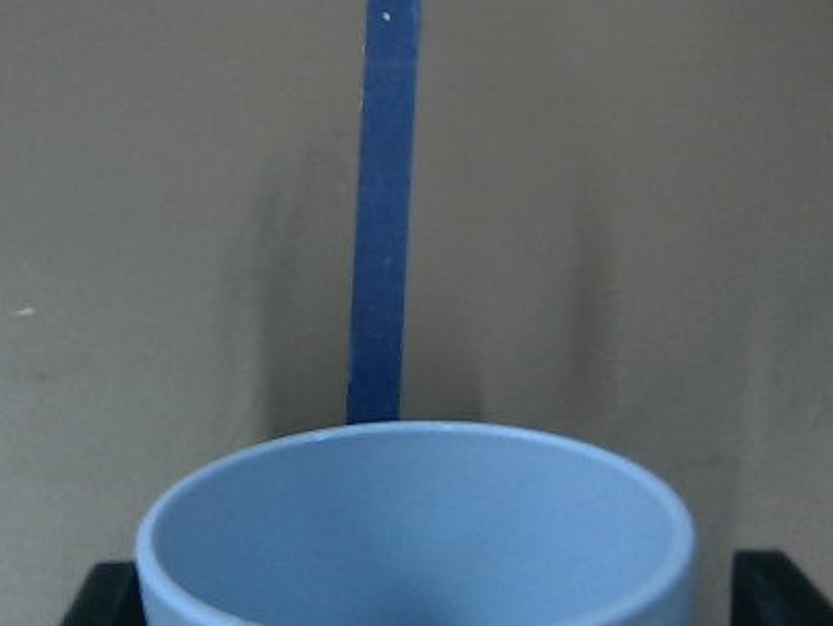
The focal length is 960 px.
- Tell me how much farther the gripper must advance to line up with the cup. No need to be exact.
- About 1 centimeter.
